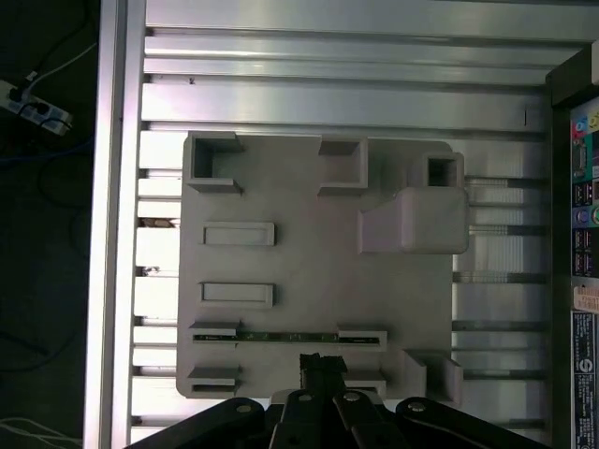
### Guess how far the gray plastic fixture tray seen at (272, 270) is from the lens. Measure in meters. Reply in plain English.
Roughly 0.292 m from the viewpoint.

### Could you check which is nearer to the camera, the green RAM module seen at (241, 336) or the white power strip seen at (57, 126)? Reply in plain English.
That's the green RAM module.

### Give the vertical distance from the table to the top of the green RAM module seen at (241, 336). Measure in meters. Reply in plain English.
Its top is 0.017 m up.

